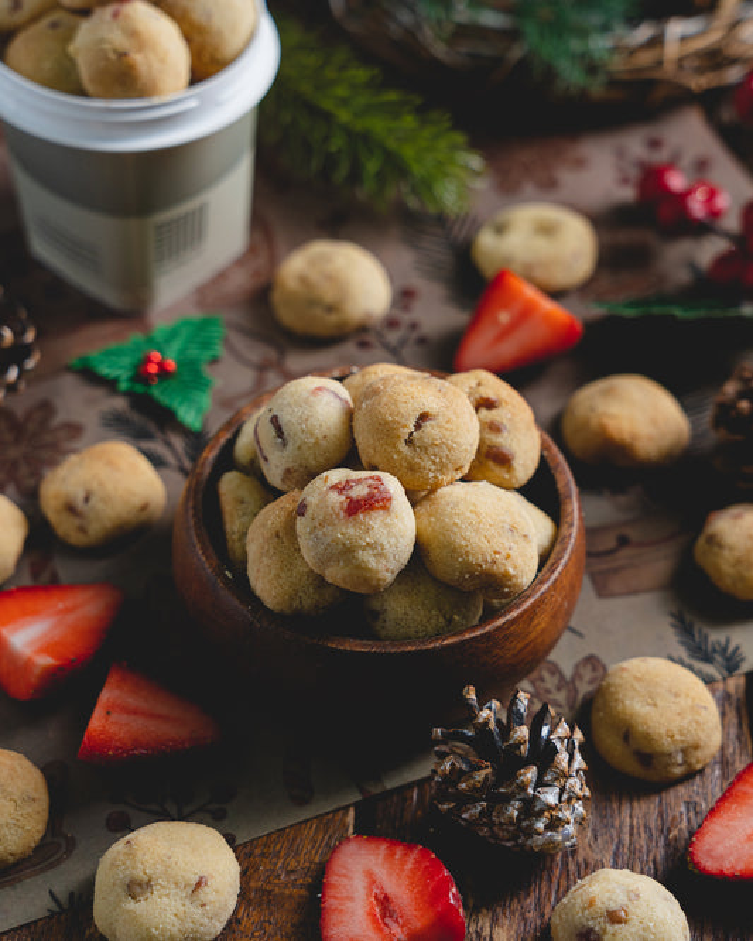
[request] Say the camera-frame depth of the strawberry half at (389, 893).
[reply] 406 millimeters.
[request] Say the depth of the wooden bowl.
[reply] 413 millimeters.
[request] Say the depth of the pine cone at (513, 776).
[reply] 406 millimeters.
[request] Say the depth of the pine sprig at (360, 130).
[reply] 580 millimeters.
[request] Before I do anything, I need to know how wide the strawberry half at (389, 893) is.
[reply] 37 millimeters.
